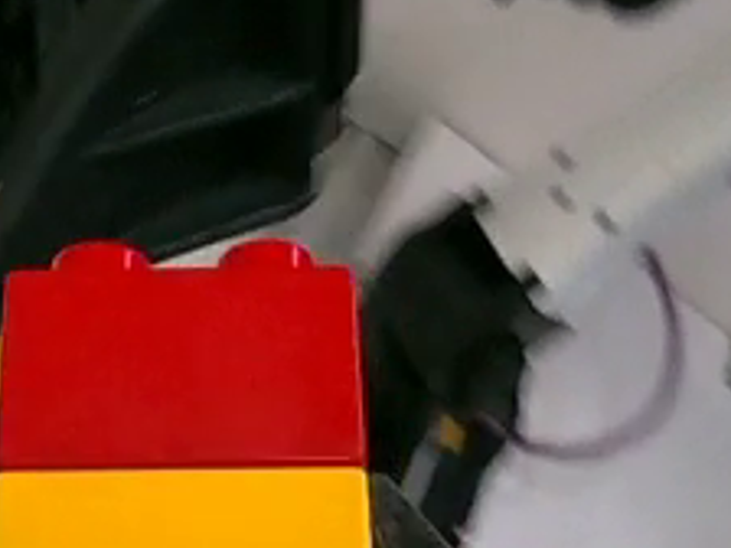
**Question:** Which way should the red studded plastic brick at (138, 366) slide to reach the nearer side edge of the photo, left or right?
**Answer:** Left

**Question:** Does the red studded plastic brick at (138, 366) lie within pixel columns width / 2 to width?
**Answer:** No

